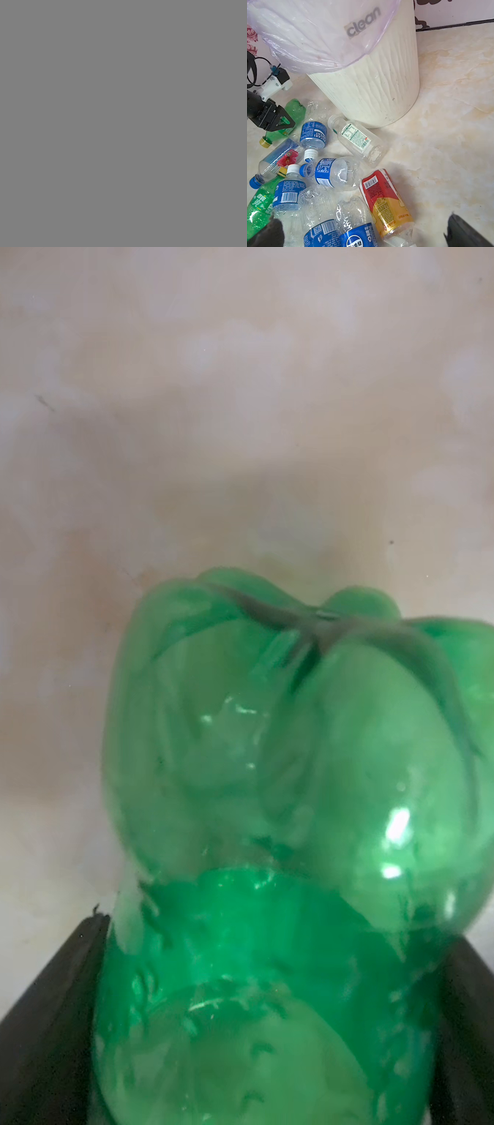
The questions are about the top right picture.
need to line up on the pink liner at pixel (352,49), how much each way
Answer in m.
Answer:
left: 0.015 and up: 0.075
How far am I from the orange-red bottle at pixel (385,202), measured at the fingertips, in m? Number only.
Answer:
0.185
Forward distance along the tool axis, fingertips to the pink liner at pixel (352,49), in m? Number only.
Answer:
0.195
